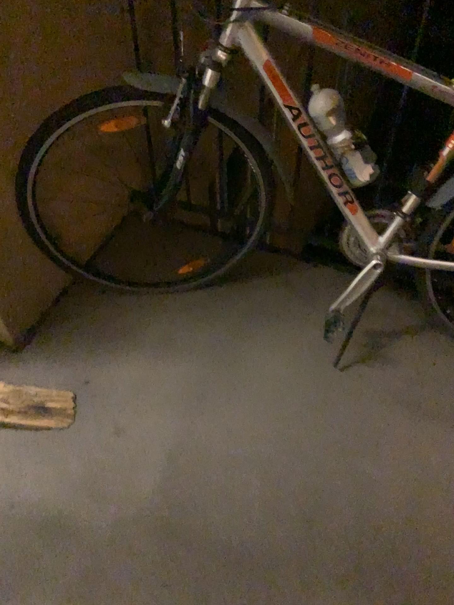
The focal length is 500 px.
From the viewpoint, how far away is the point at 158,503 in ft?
3.85

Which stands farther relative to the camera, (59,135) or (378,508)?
(59,135)

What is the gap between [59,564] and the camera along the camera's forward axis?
1095mm

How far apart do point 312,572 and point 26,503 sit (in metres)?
0.67

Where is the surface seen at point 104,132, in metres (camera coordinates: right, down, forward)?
(-0.40, -0.54, 1.65)

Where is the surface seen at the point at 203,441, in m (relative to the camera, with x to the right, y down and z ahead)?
(-0.06, 0.37, 1.28)

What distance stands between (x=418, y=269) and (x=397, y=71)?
54 cm

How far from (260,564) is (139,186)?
1.32 meters

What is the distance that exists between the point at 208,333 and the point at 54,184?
0.62 m

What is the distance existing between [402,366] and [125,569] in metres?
0.88

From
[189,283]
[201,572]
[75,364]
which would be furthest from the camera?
[189,283]

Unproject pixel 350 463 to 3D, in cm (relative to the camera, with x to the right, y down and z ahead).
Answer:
(30, 41, 123)

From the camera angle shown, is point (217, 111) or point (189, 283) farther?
point (189, 283)

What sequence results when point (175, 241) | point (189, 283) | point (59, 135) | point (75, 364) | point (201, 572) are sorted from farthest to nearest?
point (175, 241) → point (189, 283) → point (75, 364) → point (59, 135) → point (201, 572)

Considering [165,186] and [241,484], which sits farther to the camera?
[165,186]

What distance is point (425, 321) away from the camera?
1530mm

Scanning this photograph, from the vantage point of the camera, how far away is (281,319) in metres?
1.54

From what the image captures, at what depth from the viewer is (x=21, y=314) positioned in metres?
1.44

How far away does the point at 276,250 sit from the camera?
5.69 feet

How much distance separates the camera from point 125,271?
5.47ft

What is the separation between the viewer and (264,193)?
1.37 m

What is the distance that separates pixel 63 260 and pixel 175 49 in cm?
97

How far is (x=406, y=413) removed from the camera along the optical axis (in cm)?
132
